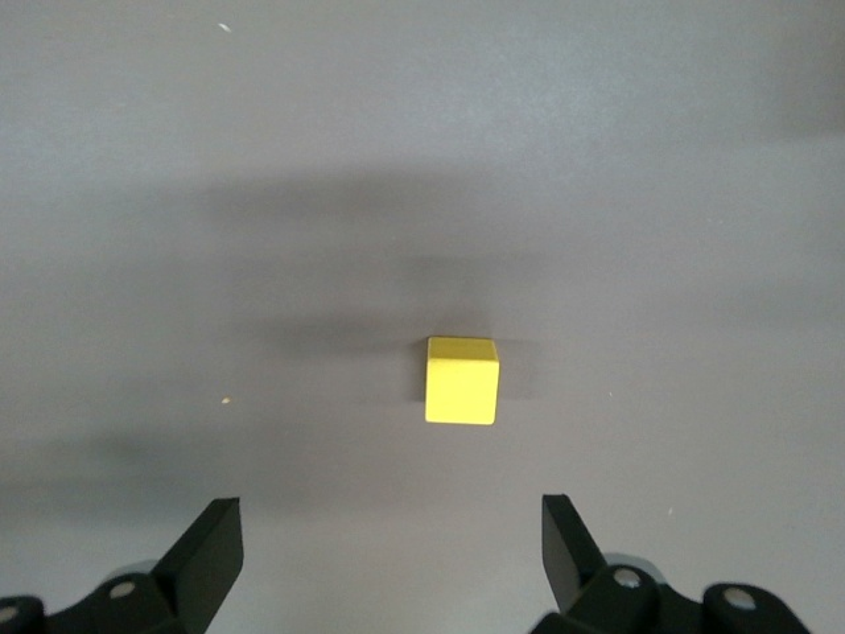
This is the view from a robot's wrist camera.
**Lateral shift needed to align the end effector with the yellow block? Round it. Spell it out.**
right by four centimetres

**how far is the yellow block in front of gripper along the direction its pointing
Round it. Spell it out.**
nineteen centimetres

